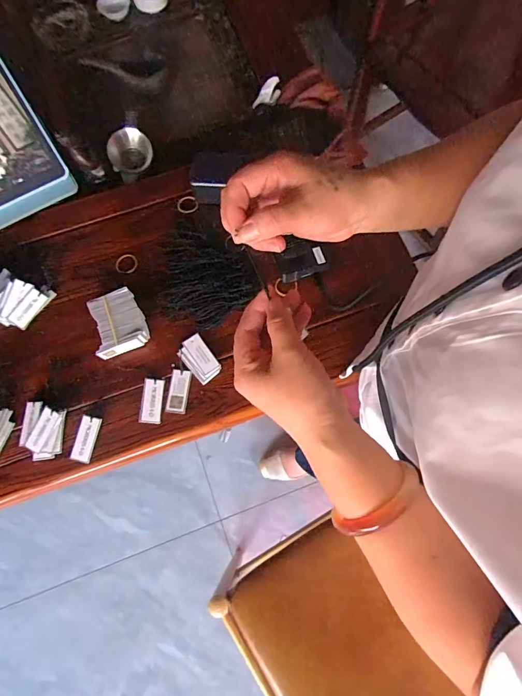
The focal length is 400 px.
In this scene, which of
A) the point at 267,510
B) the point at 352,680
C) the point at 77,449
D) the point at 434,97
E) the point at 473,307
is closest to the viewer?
the point at 473,307

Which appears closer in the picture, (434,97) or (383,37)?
(383,37)

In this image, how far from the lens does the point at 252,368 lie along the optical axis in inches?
11.58

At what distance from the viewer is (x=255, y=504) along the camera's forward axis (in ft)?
3.94

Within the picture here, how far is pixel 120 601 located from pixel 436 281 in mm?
1390

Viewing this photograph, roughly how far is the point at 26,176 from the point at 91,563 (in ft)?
3.82

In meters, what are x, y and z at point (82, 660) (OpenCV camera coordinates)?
(-0.536, 0.937, 1.201)

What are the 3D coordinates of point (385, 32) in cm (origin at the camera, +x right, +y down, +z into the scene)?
(36.5, -92.9, 118.0)

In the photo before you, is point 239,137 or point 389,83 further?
point 389,83

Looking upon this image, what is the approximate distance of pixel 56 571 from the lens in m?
1.28

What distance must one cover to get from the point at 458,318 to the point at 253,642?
2.415ft

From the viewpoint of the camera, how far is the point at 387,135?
143.5 cm

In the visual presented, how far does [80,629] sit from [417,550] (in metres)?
1.37

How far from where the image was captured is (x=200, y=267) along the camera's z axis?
23.03 inches

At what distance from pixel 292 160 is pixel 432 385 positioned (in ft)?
0.62

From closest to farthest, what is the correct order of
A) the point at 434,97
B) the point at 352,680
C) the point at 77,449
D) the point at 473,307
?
1. the point at 473,307
2. the point at 77,449
3. the point at 352,680
4. the point at 434,97

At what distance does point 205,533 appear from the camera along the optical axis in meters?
1.22

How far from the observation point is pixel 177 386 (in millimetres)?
542

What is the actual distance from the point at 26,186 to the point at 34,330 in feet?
0.79

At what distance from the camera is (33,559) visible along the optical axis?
1.30 meters

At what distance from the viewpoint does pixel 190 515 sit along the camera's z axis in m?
1.25

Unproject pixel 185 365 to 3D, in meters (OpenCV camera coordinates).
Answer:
(-0.105, 0.025, 0.553)
